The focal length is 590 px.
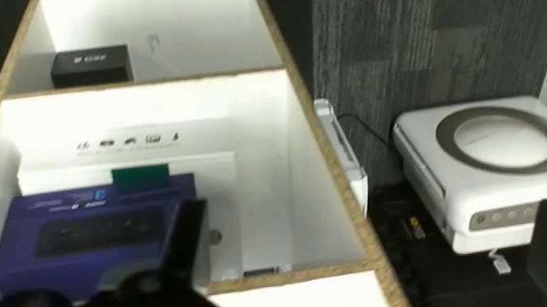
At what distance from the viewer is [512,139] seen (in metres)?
1.432

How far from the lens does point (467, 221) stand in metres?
1.309

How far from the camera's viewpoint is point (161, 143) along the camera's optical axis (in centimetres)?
57.4

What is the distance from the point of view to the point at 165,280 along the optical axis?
113 millimetres

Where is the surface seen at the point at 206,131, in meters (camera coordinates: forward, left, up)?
(0.582, 0.066, 0.021)

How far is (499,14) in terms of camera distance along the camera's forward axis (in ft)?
4.996

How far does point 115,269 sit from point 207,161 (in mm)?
140

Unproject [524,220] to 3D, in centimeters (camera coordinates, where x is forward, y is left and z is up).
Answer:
(131.5, -56.5, -15.1)

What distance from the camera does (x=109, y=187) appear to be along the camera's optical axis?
556mm

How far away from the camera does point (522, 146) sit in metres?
1.405

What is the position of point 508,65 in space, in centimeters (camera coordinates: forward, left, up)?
(160.2, -63.1, 23.5)

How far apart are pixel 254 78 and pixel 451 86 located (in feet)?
3.764

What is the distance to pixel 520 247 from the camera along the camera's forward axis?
1.515 meters

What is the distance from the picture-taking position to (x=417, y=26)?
4.946 feet
